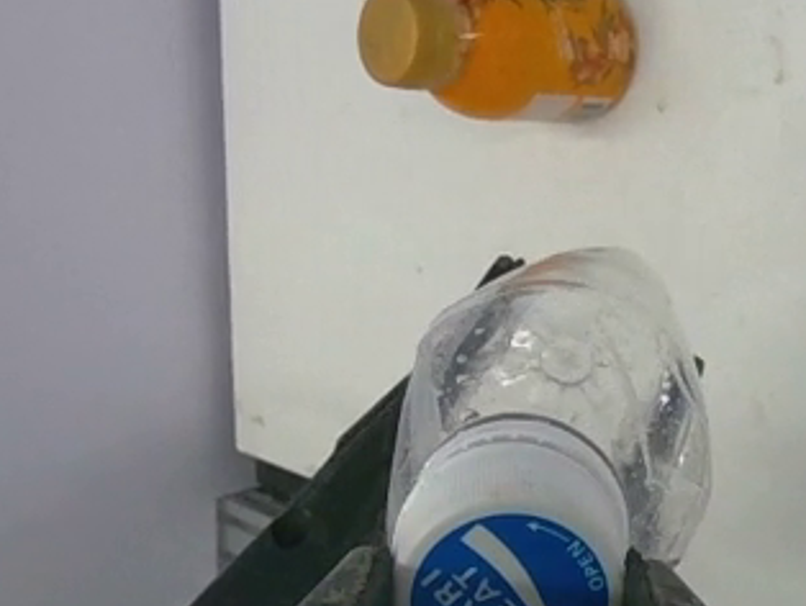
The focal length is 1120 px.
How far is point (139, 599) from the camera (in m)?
0.787
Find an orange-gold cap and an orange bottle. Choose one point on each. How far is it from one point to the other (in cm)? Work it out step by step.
Orange-gold cap: pixel (411, 16), depth ≈ 42.9 cm
Orange bottle: pixel (509, 42), depth ≈ 45.2 cm
Offset across the image ≈ 3.7 cm
Depth offset = 45.2 - 42.9 = 2.3 cm
Straight-line distance = sqrt(offset across the image^2 + depth offset^2) = sqrt(3.7^2 + 2.3^2) = 4.4 cm
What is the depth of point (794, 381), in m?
0.474
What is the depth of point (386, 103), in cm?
62.4
